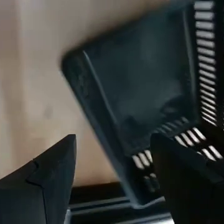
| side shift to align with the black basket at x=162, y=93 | Right: 4.8 cm |
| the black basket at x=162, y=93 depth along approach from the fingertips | 8.6 cm |
